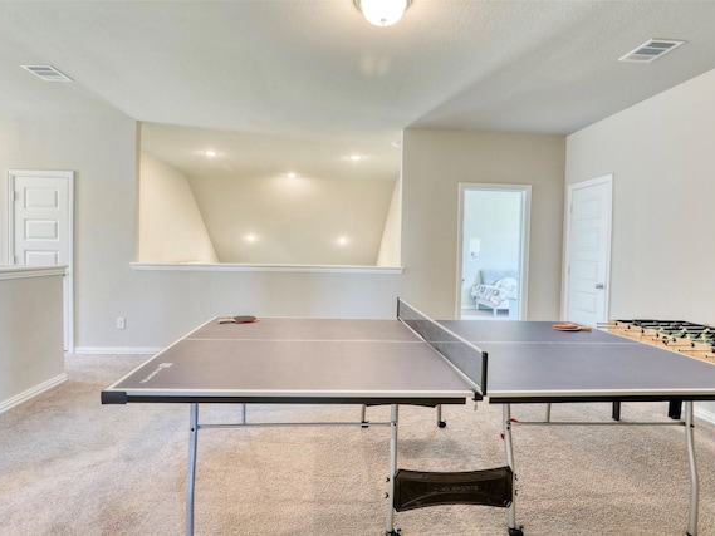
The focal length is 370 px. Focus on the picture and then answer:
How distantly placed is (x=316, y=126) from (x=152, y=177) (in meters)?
3.06

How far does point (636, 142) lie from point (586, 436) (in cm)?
261

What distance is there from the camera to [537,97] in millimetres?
3234

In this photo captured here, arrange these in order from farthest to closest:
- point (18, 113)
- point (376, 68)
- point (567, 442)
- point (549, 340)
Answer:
1. point (18, 113)
2. point (376, 68)
3. point (567, 442)
4. point (549, 340)

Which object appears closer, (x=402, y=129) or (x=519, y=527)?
(x=519, y=527)

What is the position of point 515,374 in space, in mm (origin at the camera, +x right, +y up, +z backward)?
(581, -394, -1363)

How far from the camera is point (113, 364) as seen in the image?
142 inches

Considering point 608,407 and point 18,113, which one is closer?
point 608,407

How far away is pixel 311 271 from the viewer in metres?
4.13

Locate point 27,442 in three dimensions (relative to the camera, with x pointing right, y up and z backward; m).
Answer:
(-1.99, -1.05, -2.17)

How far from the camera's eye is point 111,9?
211 centimetres

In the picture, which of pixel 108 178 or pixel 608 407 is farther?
pixel 108 178

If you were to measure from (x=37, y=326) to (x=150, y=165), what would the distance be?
10.9ft

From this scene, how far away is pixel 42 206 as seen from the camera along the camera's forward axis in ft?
12.8

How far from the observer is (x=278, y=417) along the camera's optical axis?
8.45 feet

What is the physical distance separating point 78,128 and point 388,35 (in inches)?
141

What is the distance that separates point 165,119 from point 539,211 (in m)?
4.31

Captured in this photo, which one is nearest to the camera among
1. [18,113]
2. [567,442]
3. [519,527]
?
[519,527]

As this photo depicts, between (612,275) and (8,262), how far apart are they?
622cm

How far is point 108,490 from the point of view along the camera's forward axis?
176 cm

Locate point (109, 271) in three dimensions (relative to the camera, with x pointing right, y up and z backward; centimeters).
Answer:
(-271, -4, -395)

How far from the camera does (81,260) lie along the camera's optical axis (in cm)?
394

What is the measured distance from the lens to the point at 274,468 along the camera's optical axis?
1970mm
